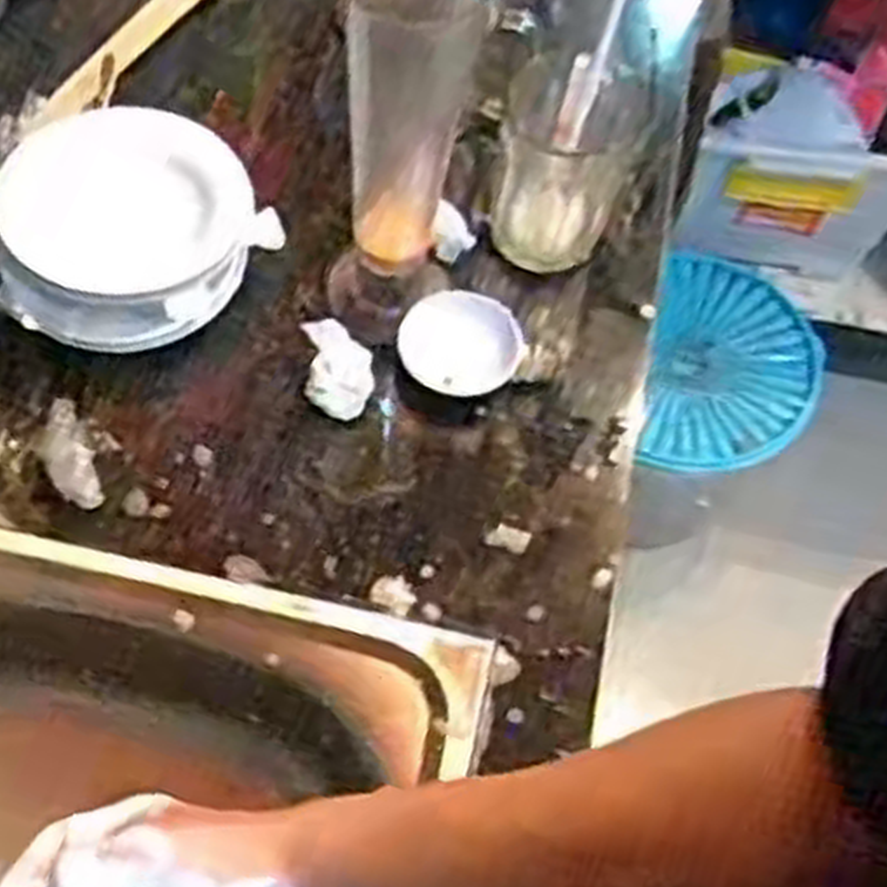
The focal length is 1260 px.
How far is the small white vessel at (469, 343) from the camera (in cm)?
73.9
